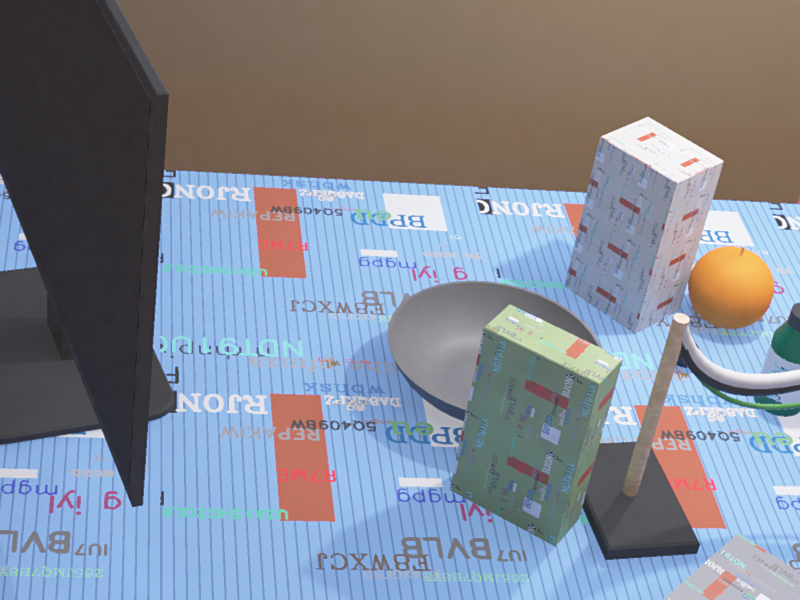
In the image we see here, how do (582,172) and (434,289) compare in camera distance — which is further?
(582,172)

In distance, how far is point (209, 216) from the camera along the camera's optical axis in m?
1.606

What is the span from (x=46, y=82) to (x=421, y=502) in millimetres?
439

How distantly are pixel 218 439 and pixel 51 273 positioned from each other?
0.190 meters

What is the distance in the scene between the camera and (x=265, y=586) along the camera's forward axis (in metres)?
1.225

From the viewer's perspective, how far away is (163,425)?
1.353 metres

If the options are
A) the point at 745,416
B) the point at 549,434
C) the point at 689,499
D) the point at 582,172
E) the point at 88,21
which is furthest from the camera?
the point at 582,172

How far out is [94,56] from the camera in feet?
3.611

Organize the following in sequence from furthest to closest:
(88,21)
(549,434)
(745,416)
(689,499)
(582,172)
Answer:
(582,172)
(745,416)
(689,499)
(549,434)
(88,21)

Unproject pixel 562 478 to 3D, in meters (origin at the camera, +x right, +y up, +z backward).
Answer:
(0.124, -0.137, -1.264)

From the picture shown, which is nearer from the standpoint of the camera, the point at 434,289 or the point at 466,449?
the point at 466,449

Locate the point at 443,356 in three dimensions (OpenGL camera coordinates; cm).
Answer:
(3.9, -5.0, -147.0)

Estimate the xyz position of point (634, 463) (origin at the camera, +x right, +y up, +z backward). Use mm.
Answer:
(187, -131, -1320)

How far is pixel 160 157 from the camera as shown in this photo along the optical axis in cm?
100.3

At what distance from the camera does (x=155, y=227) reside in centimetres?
103.3

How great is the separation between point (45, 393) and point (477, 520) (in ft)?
1.203

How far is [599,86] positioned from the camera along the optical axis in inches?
71.37

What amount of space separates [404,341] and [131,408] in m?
0.366

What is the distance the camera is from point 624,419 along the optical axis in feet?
4.730

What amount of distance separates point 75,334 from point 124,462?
0.144 metres

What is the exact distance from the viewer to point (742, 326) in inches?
61.08

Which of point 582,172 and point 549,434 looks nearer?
point 549,434

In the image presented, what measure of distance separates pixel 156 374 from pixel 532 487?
33.5 centimetres
